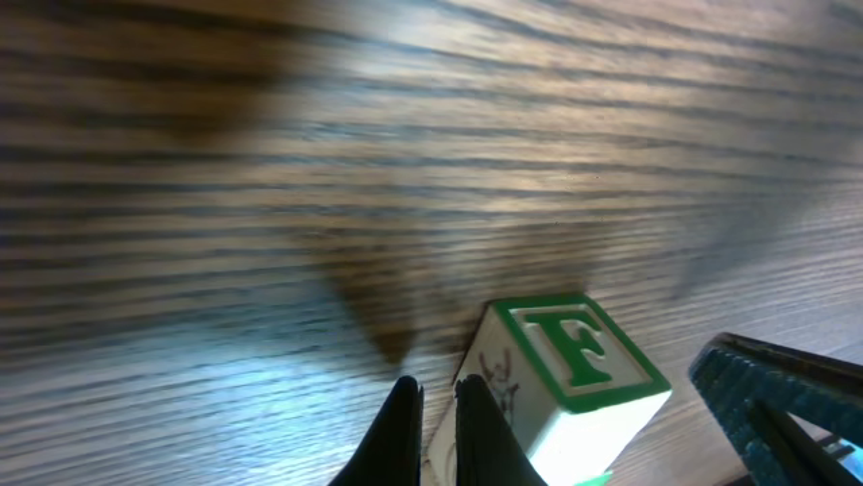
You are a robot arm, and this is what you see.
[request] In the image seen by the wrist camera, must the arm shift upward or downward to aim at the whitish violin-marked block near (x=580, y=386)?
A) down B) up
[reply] B
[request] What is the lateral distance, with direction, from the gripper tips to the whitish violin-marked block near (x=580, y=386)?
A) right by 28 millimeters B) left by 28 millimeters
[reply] A
